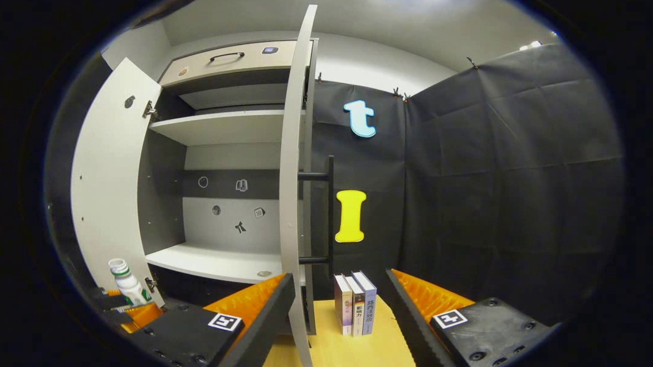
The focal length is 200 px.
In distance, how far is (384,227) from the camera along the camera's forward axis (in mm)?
1073

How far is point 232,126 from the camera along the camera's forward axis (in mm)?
505

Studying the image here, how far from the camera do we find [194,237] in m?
0.629

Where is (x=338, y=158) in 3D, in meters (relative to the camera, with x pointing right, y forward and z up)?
(0.066, 1.060, 0.155)

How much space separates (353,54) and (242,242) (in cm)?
162.7

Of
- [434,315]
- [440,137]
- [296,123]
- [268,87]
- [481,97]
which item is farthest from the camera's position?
[440,137]

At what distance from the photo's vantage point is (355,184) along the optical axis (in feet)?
3.493

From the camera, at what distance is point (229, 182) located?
2.227 feet

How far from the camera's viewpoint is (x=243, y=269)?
0.444 meters

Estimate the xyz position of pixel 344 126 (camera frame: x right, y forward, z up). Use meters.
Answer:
(0.104, 1.086, 0.377)

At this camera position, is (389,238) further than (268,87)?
Yes

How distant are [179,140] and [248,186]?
0.345 m

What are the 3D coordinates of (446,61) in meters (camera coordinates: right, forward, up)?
(1.296, 1.444, 1.543)

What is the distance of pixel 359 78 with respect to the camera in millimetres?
1193

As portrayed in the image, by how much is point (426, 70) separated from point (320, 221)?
1769 mm

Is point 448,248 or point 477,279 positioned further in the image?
point 448,248

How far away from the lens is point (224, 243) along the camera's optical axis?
65.2 cm

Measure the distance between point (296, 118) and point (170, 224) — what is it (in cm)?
68.4

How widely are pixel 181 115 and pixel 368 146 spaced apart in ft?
3.178

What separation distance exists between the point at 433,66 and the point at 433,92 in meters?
0.983

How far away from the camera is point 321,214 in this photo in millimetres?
1020

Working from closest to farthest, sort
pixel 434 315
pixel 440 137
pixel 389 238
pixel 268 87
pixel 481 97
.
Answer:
1. pixel 434 315
2. pixel 268 87
3. pixel 481 97
4. pixel 440 137
5. pixel 389 238

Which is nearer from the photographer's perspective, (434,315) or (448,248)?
(434,315)
